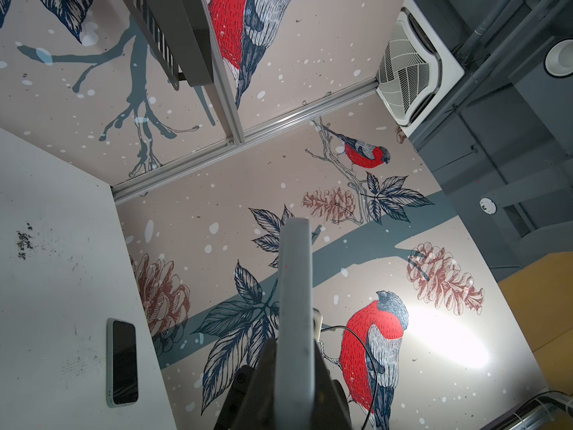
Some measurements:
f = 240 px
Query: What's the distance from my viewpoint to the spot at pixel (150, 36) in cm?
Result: approximately 29.8 centimetres
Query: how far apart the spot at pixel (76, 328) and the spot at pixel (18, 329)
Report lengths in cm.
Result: approximately 9.7 centimetres
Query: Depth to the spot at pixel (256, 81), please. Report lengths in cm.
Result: approximately 64.7 centimetres
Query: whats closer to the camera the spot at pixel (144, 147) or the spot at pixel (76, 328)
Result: the spot at pixel (76, 328)
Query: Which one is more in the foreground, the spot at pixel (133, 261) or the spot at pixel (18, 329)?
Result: the spot at pixel (18, 329)
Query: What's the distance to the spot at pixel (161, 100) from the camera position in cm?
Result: approximately 57.7 centimetres
